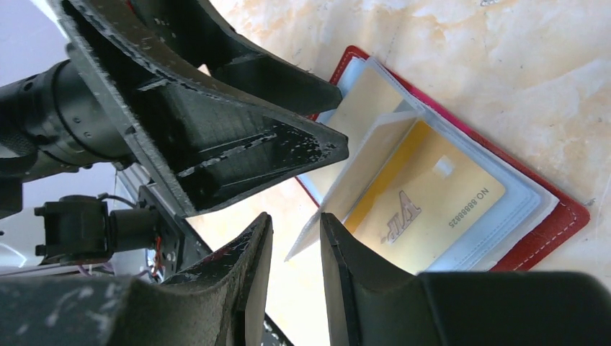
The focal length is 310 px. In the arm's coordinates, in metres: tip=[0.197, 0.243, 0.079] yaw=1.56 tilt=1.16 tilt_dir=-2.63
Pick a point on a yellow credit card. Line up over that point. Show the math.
Yellow credit card: at (431, 192)
Spot straight below the gripper: (374, 212)
Error right in the image ≈ 0.037 m
Error up in the image ≈ 0.012 m
Image right, in the arm's axes = (cos(yaw), sin(yaw)) = (cos(1.56), sin(1.56)) = (0.011, 1.000)
Image up, in the arm's axes = (-sin(yaw), cos(yaw)) = (-1.000, 0.011)
Move = error right · image right + error up · image up = 0.037 · (0.011, 1.000) + 0.012 · (-1.000, 0.011) = (-0.012, 0.037) m
Target = tip + move = (0.197, 0.243) + (-0.012, 0.037) = (0.185, 0.280) m
Distance to move = √((-0.012)² + 0.037²) = 0.039 m
Lined up already (within 0.02 m)? 0.039 ≥ 0.02, so no
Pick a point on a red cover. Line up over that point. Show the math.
Red cover: at (567, 219)
Spot straight below the gripper: (374, 212)
Error right in the image ≈ 0.092 m
Error up in the image ≈ 0.002 m
Image right, in the arm's axes = (cos(yaw), sin(yaw)) = (cos(1.56), sin(1.56)) = (0.011, 1.000)
Image up, in the arm's axes = (-sin(yaw), cos(yaw)) = (-1.000, 0.011)
Move = error right · image right + error up · image up = 0.092 · (0.011, 1.000) + 0.002 · (-1.000, 0.011) = (-0.001, 0.092) m
Target = tip + move = (0.197, 0.243) + (-0.001, 0.092) = (0.196, 0.335) m
Distance to move = √((-0.001)² + 0.092²) = 0.092 m
Lined up already (within 0.02 m)? 0.092 ≥ 0.02, so no
